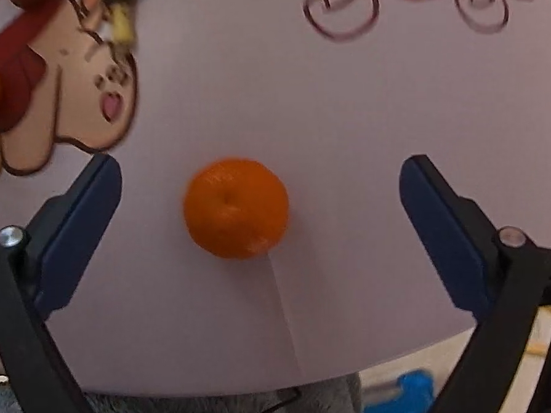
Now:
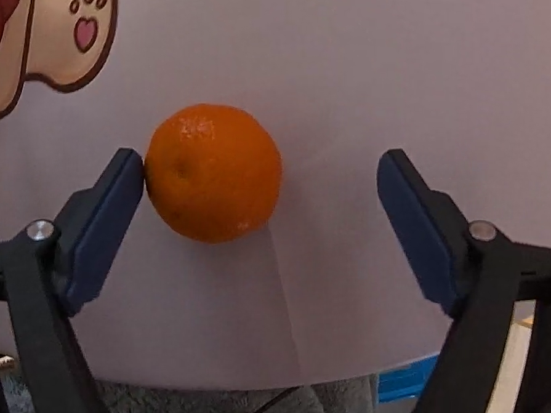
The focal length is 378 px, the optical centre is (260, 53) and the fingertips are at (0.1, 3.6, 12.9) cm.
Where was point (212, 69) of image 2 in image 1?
[219, 137]
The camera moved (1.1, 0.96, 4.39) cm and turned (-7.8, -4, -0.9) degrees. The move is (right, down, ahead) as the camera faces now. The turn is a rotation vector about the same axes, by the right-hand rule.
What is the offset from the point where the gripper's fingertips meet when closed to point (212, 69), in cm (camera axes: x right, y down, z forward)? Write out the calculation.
Same point in image 1: (219, 137)
Lens distortion: small
With the camera's turn undone = (219, 137) rotated by (7.8, 4, 0.9) degrees = (245, 84)
Parallax in x = 245 - 212 = 33 px
Pixels from centre = 245 - 260 = -15 px
Depth = (focal length · move right - pixels from centre · move ahead) / parallax = (378 · 1.1 - (-15) · 4.39) / 33 = (415.8 - (-65.85)) / 33 = 481.65 / 33 = 14.6 cm
Right of the camera = (x - centre x) · depth / focal length = (212 - 260) · 14.6 / 378 = -1.9 cm
Down from the camera = (y - centre y) · depth / focal length = (69 - 53) · 14.6 / 378 = 0.6 cm
Offset = (right, down, depth) - fingertips = (-1.9, 0.6, 14.6) - (0.1, 3.6, 12.9) = (-2.0, -3.0, 1.7) cm
Between the fingers? no
